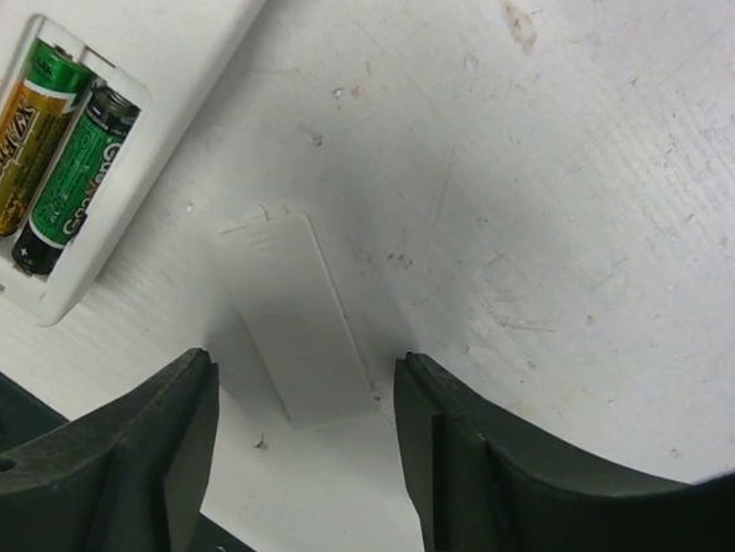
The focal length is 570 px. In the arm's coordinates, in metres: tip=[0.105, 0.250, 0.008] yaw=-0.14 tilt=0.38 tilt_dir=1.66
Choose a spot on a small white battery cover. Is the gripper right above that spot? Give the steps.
Small white battery cover: at (295, 318)
Going straight down, the gripper lands at: (305, 355)
Gap right in the image ≈ -0.003 m
Gap up in the image ≈ 0.012 m
Image right, in the arm's axes = (cos(yaw), sin(yaw)) = (cos(-0.14), sin(-0.14)) = (0.990, -0.140)
Image up, in the arm's axes = (-sin(yaw), cos(yaw)) = (0.140, 0.990)
Move = gap right · image right + gap up · image up = -0.003 · (0.990, -0.140) + 0.012 · (0.140, 0.990) = (-0.001, 0.012) m
New position = tip + move = (0.105, 0.250) + (-0.001, 0.012) = (0.104, 0.262) m
Length of the move = √((-0.001)² + 0.012²) = 0.012 m
Lined up (within 0.02 m)? 0.012 < 0.02, so yes
